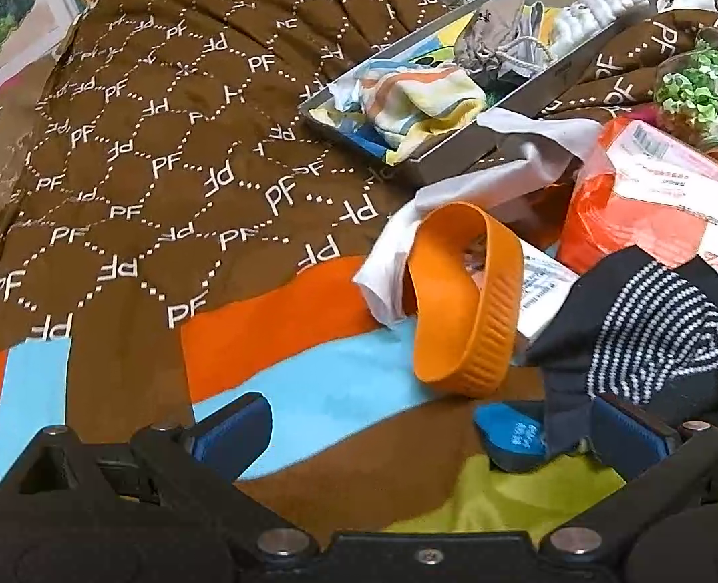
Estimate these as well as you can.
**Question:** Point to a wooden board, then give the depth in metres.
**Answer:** Not in the image

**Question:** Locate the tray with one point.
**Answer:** column 459, row 143

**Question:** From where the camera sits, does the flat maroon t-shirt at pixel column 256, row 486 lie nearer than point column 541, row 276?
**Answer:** No flat maroon t-shirt visible

